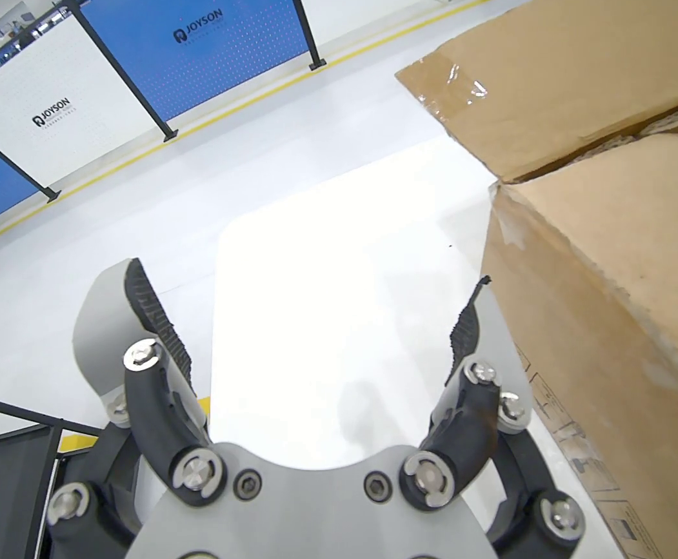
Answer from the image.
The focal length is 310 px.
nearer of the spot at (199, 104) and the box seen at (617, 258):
the box seen at (617, 258)
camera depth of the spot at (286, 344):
33.0cm
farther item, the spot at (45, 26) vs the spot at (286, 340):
the spot at (45, 26)
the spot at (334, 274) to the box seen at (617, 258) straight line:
26.4cm
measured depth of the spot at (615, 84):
16.9cm
